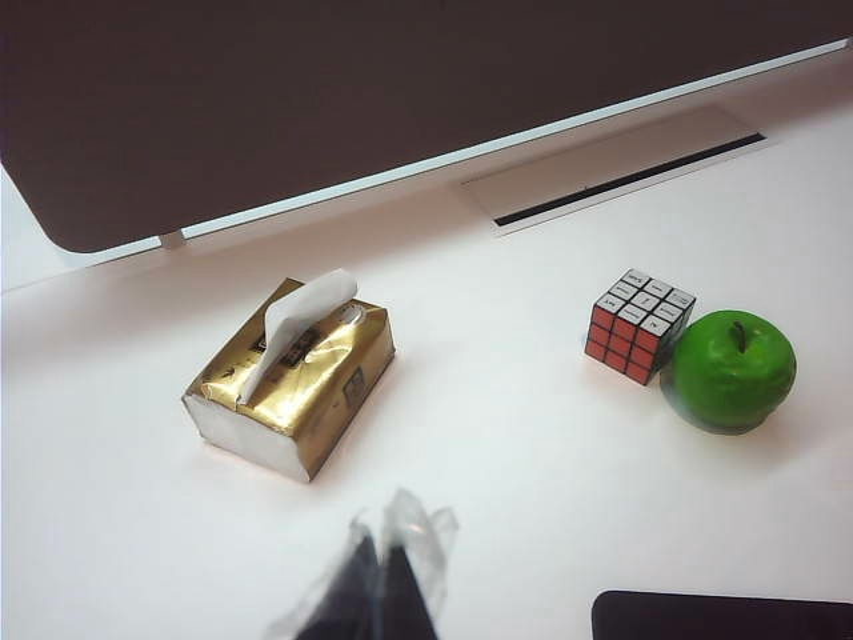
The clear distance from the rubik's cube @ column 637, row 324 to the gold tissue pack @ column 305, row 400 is 15.9 centimetres.
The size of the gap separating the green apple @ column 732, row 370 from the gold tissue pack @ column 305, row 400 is 21.5 centimetres.
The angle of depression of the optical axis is 46 degrees.
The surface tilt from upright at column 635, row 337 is 3 degrees.
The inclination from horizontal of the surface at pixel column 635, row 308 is 1 degree.
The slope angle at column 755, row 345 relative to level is 1 degree.
